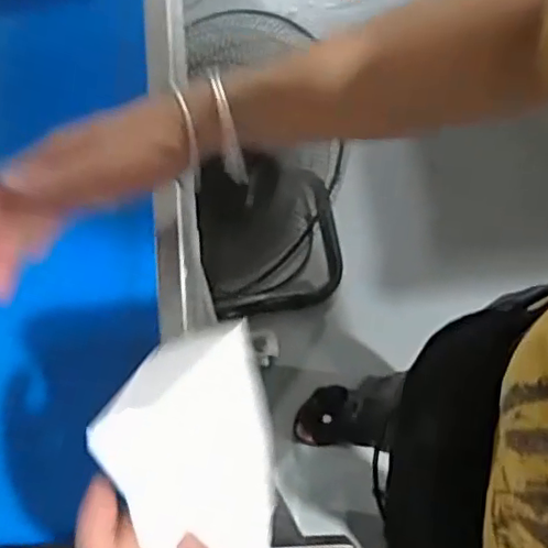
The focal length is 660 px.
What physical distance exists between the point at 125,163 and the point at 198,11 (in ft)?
4.032

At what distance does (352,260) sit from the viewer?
1.359 m

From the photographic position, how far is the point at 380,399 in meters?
1.112

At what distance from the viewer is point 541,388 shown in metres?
0.261

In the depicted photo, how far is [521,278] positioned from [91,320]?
116.2 centimetres

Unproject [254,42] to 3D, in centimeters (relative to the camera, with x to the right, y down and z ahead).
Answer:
(-2.9, -34.2, 96.3)

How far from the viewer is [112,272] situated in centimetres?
46.1

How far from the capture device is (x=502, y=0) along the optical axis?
35.8 centimetres

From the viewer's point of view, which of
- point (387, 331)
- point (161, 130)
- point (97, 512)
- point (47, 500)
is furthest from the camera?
point (387, 331)

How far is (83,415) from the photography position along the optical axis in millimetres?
447

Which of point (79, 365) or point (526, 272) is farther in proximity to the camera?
point (526, 272)

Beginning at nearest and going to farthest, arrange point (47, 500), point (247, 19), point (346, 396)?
point (47, 500), point (247, 19), point (346, 396)

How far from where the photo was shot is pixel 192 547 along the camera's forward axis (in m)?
0.292

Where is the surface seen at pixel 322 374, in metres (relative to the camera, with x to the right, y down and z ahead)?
(0.097, 0.203, 1.353)

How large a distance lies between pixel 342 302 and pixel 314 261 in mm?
104

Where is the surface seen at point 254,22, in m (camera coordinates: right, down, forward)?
(-0.029, -0.372, 0.964)

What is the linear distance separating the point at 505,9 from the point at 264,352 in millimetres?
918

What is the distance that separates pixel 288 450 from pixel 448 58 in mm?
1015

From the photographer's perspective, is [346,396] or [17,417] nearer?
[17,417]

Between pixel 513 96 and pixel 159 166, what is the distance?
21.4 cm

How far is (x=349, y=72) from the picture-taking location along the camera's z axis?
0.368 meters

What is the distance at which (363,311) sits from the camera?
1377mm

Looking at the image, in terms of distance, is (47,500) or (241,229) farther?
(241,229)
